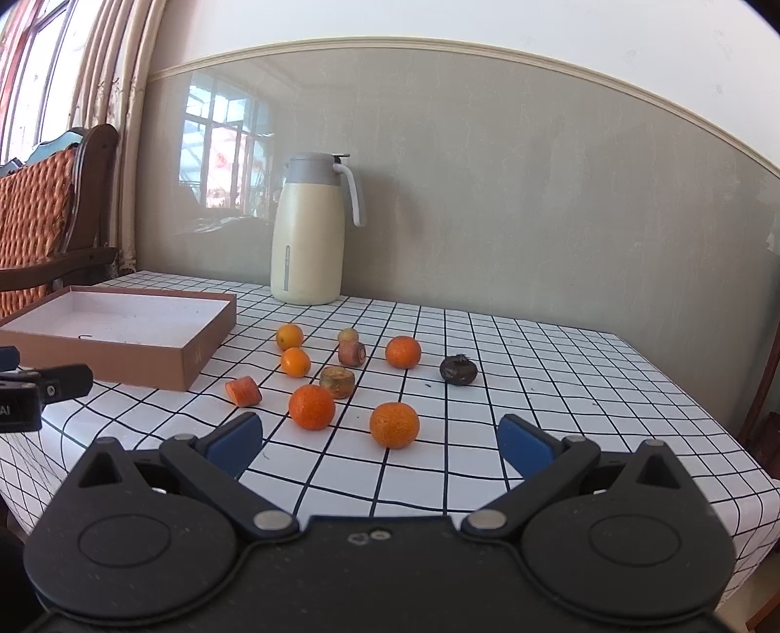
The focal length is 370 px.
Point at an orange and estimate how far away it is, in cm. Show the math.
Pixel: (394, 422)
Opposite edges: (369, 425), (419, 425)
Size in the image = 419 − 369 = 50 px
Physical size ≈ 3.9 cm
Distance from the camera = focal length × physical size / size in the image = 370 × 3.9 / 50 = 28.9 cm
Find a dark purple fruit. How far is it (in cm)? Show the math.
Pixel: (456, 370)
Opposite edges: (439, 369), (477, 369)
Size in the image = 477 − 439 = 38 px
Physical size ≈ 4.3 cm
Distance from the camera = focal length × physical size / size in the image = 370 × 4.3 / 38 = 41.9 cm
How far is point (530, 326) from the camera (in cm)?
66.0
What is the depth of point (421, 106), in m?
0.64
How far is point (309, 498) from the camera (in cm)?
22.1
